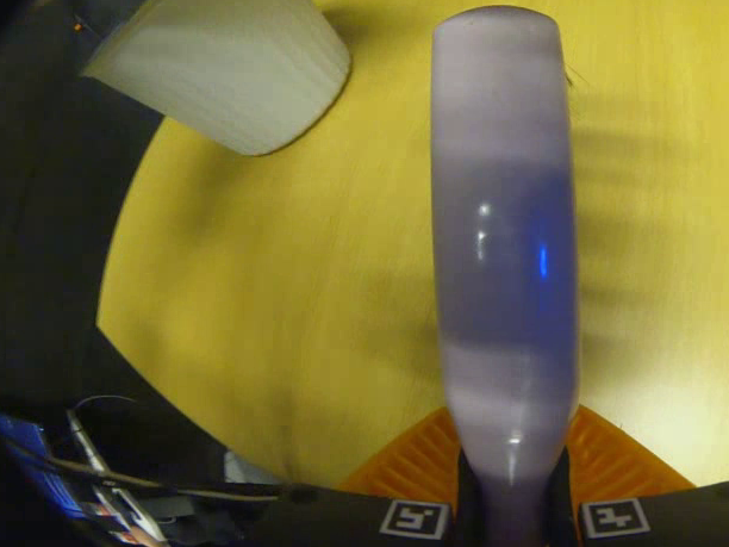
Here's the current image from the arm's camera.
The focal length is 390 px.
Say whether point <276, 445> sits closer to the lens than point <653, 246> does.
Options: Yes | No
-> No
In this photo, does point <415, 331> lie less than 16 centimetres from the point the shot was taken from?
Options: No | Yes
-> No
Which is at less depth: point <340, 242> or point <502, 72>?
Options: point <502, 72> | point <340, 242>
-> point <502, 72>
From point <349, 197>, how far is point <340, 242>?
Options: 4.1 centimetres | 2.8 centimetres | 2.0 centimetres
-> 4.1 centimetres
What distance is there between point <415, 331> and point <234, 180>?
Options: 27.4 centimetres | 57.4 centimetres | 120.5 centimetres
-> 27.4 centimetres
